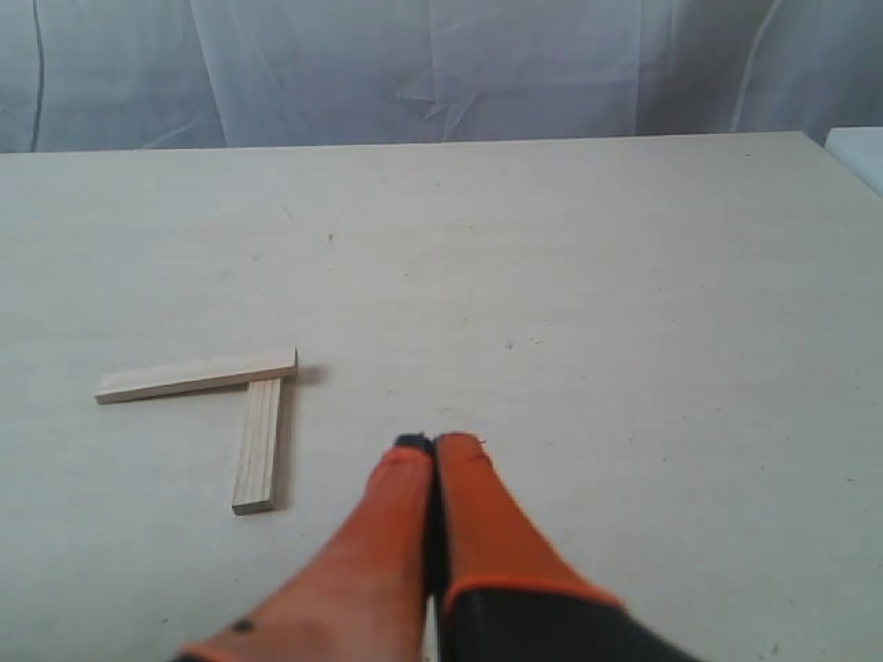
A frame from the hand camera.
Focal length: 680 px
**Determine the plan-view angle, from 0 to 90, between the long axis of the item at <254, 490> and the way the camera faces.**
7 deg

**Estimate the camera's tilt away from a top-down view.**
51 deg

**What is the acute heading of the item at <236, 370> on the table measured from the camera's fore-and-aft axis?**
86 deg

